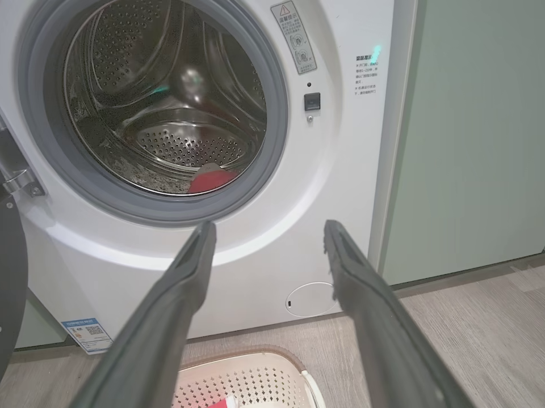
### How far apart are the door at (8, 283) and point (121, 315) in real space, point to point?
22.6 centimetres

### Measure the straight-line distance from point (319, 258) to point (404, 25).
37.6 centimetres

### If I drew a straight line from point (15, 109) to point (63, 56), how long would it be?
8.8 centimetres

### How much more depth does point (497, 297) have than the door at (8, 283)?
28.4 centimetres

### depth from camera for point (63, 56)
33.5 centimetres

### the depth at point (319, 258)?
51.1 centimetres

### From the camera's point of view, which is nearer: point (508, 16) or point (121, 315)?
point (508, 16)

